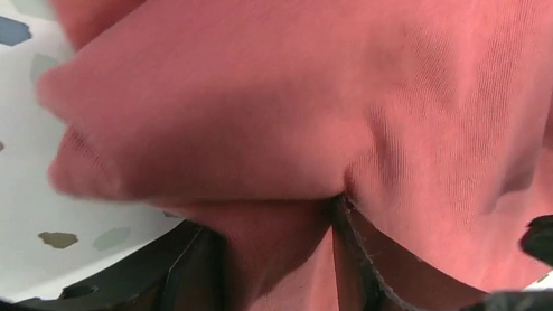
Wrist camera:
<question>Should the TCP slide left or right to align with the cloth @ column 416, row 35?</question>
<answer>right</answer>
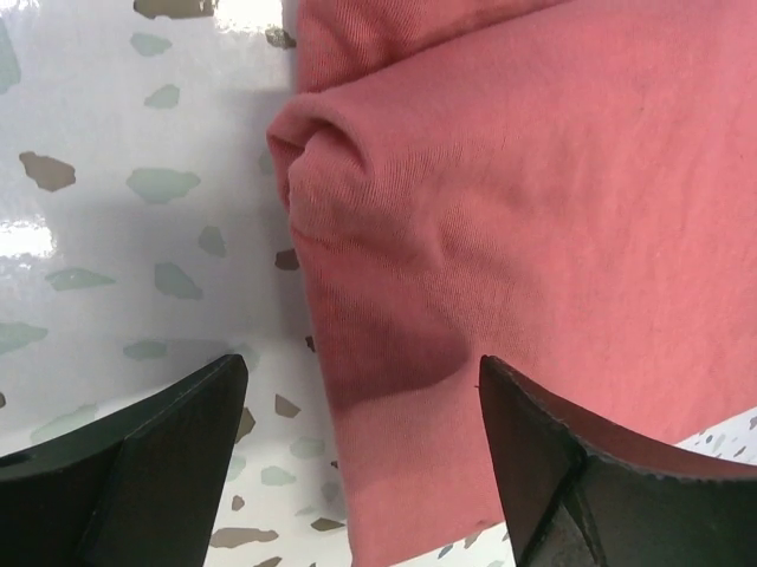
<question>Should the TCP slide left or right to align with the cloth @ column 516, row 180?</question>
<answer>right</answer>
